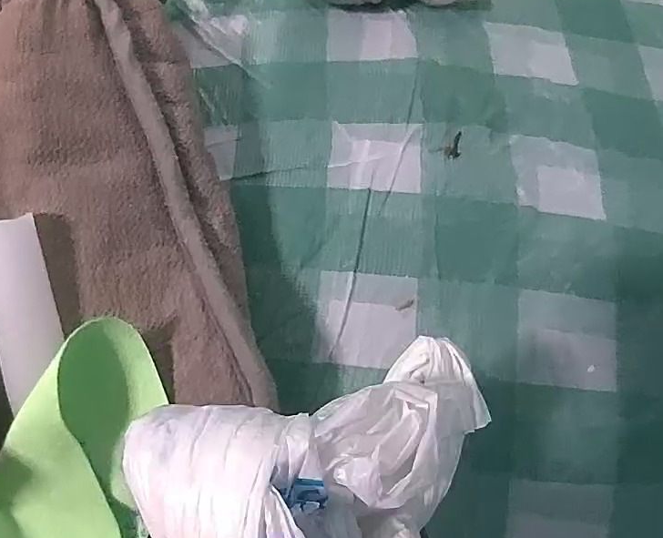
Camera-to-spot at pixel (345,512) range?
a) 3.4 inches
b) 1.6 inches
a
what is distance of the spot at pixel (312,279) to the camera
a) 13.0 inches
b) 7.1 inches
b
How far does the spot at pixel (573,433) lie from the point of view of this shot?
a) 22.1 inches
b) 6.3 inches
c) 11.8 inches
b
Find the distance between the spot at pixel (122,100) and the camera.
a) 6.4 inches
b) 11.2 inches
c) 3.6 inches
a
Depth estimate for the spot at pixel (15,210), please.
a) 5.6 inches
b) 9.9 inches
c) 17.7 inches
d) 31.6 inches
a
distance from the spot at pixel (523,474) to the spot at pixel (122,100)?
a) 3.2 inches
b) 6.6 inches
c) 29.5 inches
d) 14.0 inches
b
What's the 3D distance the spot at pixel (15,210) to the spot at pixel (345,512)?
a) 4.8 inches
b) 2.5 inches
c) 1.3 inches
a
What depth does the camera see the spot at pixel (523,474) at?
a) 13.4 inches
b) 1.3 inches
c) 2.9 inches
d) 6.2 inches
d
